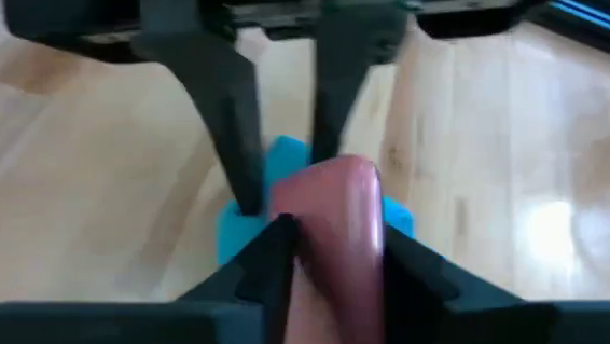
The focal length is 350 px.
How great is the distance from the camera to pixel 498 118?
0.258m

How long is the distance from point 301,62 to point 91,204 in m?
0.152

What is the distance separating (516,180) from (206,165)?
7.92 inches

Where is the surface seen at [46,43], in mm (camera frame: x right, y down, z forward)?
(-93, -46, 125)

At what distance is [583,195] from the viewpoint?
245mm

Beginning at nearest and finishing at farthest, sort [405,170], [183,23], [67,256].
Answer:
[183,23] → [67,256] → [405,170]

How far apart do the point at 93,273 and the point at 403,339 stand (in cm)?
14.2

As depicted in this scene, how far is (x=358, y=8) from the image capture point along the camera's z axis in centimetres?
10.6

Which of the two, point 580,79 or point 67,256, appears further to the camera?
point 580,79

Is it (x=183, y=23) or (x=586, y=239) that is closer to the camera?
(x=183, y=23)

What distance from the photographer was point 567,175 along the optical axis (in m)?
0.249

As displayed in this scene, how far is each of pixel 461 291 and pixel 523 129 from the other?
0.798ft

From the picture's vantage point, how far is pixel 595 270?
0.220 meters

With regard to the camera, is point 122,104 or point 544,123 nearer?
point 122,104

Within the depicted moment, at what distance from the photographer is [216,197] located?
0.604 ft

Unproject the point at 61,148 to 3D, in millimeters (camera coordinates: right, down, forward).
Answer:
(-124, -12, 177)

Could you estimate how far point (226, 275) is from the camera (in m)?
0.068

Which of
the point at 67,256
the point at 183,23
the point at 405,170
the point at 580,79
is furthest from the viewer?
the point at 580,79

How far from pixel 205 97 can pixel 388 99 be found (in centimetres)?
15.3

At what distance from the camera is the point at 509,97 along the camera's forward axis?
27.1 centimetres

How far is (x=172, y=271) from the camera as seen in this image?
6.46 inches

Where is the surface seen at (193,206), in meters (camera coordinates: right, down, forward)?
(-0.057, 0.018, 0.179)

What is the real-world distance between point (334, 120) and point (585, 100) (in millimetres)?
282
